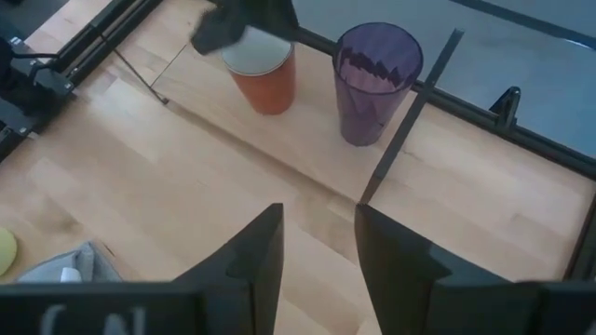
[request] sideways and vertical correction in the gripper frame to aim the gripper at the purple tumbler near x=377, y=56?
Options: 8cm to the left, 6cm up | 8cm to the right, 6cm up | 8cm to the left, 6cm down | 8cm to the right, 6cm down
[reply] 8cm to the right, 6cm up
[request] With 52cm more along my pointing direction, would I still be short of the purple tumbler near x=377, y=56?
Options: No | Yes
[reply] No
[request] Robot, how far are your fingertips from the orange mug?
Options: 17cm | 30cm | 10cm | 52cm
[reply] 30cm
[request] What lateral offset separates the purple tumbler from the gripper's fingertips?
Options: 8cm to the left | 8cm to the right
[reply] 8cm to the right
